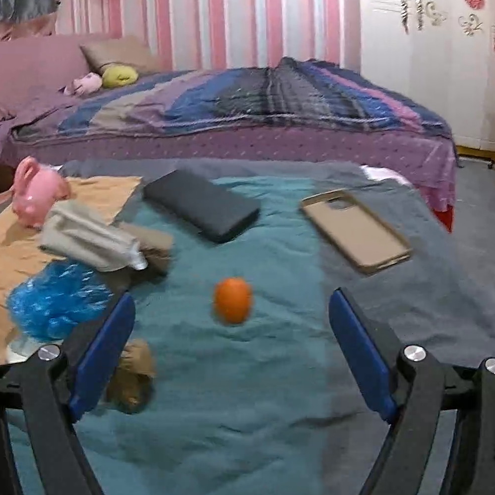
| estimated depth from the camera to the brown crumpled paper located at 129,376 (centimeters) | 16.7 |
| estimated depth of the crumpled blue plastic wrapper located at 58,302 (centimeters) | 18.3 |
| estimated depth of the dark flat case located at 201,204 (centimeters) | 37.0 |
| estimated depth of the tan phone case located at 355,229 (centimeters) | 32.1 |
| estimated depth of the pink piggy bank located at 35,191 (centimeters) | 34.3 |
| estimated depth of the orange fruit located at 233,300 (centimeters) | 23.3 |
